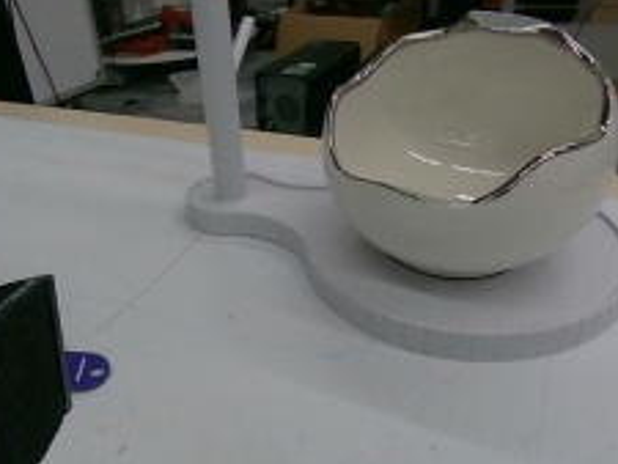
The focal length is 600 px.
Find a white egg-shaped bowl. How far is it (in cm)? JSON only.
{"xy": [473, 122], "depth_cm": 32.0}
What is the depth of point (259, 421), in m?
0.242
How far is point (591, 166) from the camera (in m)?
0.238
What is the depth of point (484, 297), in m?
0.278
